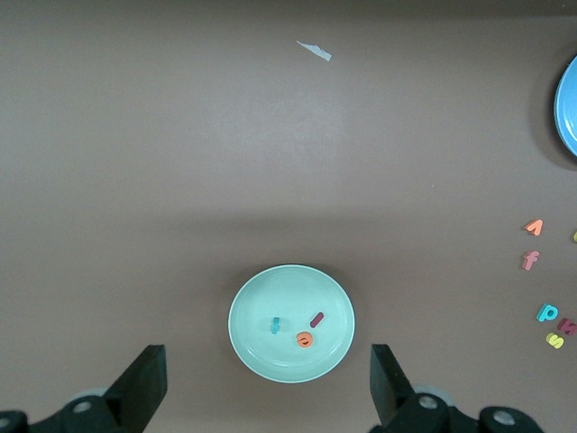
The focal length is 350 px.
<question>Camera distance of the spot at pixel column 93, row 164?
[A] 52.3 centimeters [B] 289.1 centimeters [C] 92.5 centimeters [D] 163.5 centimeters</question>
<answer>A</answer>
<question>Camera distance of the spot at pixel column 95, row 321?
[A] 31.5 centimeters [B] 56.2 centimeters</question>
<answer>B</answer>
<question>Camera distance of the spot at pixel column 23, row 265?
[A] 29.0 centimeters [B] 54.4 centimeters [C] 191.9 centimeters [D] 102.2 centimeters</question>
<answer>B</answer>
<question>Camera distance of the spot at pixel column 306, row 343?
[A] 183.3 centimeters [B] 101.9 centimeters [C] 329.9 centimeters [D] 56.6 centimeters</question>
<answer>D</answer>
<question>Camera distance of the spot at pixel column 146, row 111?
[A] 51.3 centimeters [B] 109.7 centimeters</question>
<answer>A</answer>
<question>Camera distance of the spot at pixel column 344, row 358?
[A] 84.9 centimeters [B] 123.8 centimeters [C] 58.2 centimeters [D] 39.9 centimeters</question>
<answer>C</answer>
